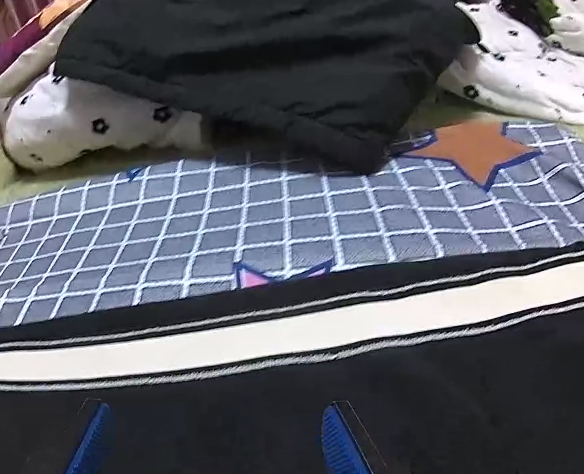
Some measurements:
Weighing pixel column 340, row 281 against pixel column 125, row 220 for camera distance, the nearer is pixel column 340, row 281.
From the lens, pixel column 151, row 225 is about 42 cm away.
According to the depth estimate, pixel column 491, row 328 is 24 cm from the camera.
